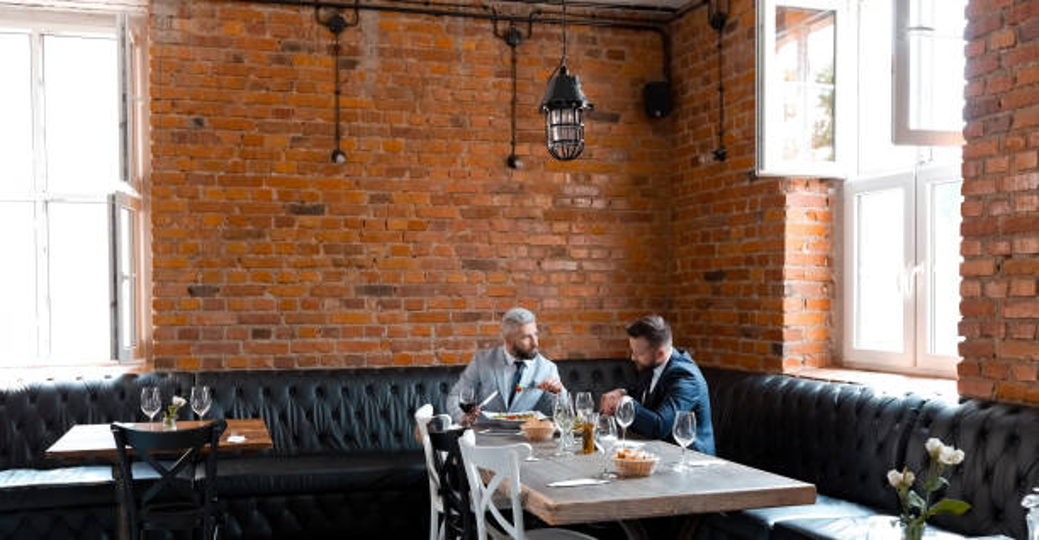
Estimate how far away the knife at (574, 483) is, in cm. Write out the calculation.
Opposite edges: (547, 484), (608, 480)
Actual size across the line of sight ≈ 19.9 cm
Apparent size = √((608 - 547)² + (484 - 480)²) = 61 px
Focal length ≈ 1040 px
Depth = focal length · actual size / apparent size = 1040 · 19.9 / 61 = 339.3 cm
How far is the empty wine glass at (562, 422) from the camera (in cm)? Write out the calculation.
Opposite edges: (563, 390), (563, 454)
Actual size across the line of sight ≈ 24.8 cm
Apparent size = 454 - 390 = 64 px
Depth = focal length · actual size / apparent size = 1040 · 24.8 / 64 = 403.0 cm
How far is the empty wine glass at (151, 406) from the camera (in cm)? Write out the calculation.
Opposite edges: (151, 386), (151, 421)
Actual size across the line of sight ≈ 16.0 cm
Apparent size = 421 - 386 = 35 px
Depth = focal length · actual size / apparent size = 1040 · 16.0 / 35 = 475.4 cm
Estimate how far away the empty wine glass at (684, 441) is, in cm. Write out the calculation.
Opposite edges: (683, 411), (683, 469)
Actual size across the line of sight ≈ 20.1 cm
Apparent size = 469 - 411 = 58 px
Depth = focal length · actual size / apparent size = 1040 · 20.1 / 58 = 360.4 cm
